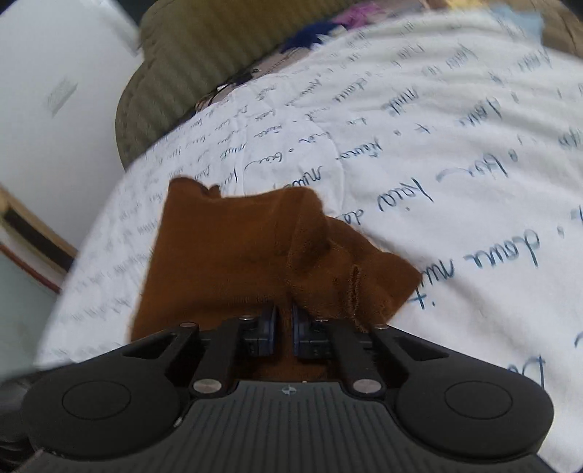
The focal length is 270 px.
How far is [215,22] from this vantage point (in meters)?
0.883

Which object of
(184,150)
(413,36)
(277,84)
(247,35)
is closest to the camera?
(413,36)

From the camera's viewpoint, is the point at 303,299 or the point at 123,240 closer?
the point at 303,299

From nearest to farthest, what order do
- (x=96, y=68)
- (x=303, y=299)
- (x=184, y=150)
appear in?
(x=303, y=299), (x=184, y=150), (x=96, y=68)

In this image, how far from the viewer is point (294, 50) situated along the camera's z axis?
85.6 centimetres

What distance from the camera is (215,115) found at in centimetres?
47.9

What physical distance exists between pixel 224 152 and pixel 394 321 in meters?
0.336

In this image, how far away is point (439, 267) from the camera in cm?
13.1

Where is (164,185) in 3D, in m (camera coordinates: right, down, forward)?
(-0.213, -0.099, 0.425)

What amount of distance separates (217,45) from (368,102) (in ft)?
3.548

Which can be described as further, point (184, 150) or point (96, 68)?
point (96, 68)

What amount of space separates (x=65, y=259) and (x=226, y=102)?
0.917 meters

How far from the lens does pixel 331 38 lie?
686mm

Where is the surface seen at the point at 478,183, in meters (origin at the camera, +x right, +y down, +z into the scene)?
(0.122, -0.039, 0.142)

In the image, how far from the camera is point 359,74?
0.304 metres

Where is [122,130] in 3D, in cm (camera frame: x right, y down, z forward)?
(-69.7, -47.5, 91.7)

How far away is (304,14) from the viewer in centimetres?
105.0

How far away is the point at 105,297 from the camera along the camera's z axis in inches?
12.89

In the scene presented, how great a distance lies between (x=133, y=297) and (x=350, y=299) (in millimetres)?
279

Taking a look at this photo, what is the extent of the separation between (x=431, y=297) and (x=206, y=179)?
31.5cm

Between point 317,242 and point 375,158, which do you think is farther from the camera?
point 375,158

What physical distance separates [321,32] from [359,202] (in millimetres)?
911

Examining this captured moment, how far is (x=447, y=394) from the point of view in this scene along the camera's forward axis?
0.049m
